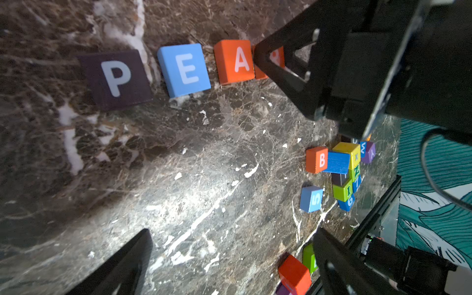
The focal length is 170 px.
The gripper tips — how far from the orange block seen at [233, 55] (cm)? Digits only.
12.4

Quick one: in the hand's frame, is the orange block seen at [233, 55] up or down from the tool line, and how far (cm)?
8.7 up

